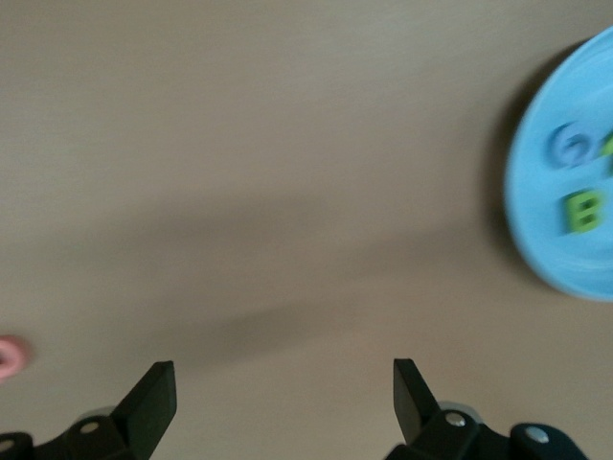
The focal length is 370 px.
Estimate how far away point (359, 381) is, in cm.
31.2
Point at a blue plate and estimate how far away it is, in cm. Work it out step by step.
Pixel: (558, 181)
Edge pixels: (558, 67), (558, 288)
Size in pixels = 288 − 67 = 221 px
True size ≈ 15.4 cm
Depth = focal length × true size ÷ size in pixels = 370 × 15.4 ÷ 221 = 25.8 cm
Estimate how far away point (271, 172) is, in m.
0.263
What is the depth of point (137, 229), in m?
0.268
